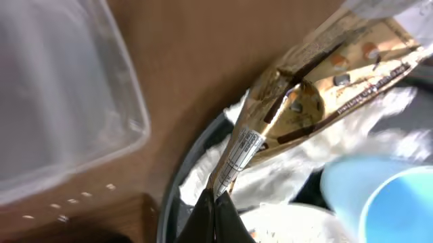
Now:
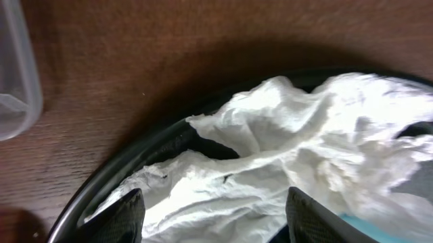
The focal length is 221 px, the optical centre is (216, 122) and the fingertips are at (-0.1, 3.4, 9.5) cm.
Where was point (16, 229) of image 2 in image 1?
[141, 208]
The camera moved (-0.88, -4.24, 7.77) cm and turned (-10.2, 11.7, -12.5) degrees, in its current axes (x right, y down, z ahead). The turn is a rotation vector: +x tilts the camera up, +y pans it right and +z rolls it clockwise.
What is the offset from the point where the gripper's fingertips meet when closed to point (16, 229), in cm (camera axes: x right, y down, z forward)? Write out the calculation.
Same point in image 1: (141, 208)
Lens distortion: small
With the camera's turn undone = (141, 208) rotated by (10.2, -11.7, 12.5) degrees = (77, 148)
Parallax in y = 148 - 229 = -81 px
Pixels from centre = 148 - 122 = 26 px
Depth = (focal length * move down - pixels from centre * move ahead) / parallax = (221 * (-4.24) - 26 * 7.77) / (-81) = (-937.04 - 202.02) / (-81) = -1139.06 / (-81) = 14.1 cm
Right of the camera ~ -12.9 cm
Down from the camera ~ 7.0 cm
Offset = (right, down, depth) - fingertips = (-12.9, 7.0, 14.1) - (-0.1, 3.4, 9.5) = (-12.8, 3.6, 4.6) cm
If I closed now, would that point be between the fingertips? no
